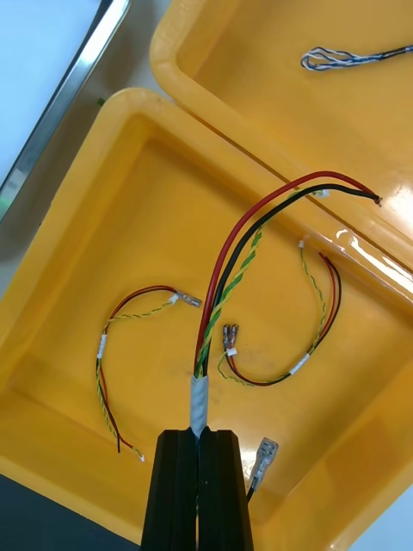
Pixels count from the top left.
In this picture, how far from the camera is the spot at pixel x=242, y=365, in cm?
About 31.3 centimeters from the camera.

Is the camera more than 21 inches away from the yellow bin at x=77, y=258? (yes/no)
No

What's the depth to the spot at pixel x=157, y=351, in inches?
About 12.2 inches from the camera.

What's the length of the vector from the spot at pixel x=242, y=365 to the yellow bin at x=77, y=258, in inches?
Around 6.9 inches.

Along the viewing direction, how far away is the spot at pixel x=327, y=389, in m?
Its depth is about 0.319 meters.

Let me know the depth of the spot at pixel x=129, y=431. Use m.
Its depth is about 0.332 meters.

